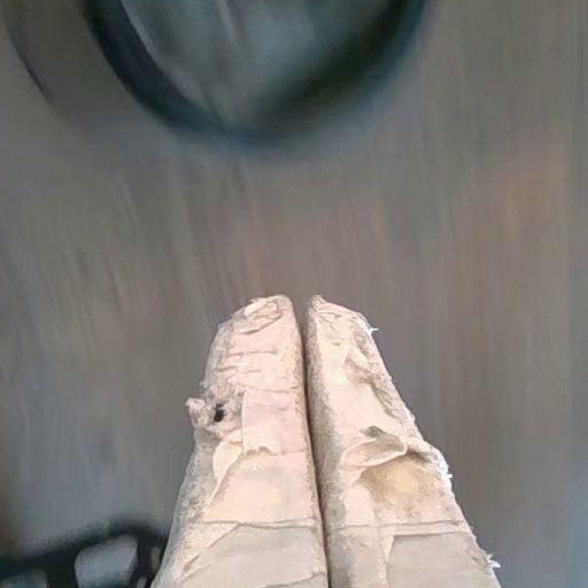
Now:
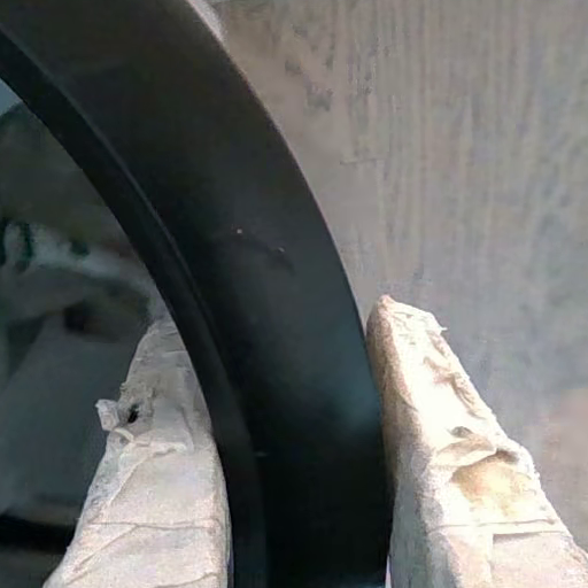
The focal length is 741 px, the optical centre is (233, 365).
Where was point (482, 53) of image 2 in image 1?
out of view
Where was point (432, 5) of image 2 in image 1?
out of view
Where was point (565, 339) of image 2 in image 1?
[498, 158]
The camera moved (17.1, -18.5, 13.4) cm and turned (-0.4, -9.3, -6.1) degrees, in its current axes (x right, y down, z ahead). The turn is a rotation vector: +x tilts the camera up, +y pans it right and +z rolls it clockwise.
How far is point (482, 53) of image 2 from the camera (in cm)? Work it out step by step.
In image 1: out of view, so can't triangulate
Estimated depth ≈ 59.8 cm
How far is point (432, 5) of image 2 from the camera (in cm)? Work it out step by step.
In image 1: out of view, so can't triangulate
Estimated depth ≈ 58.0 cm
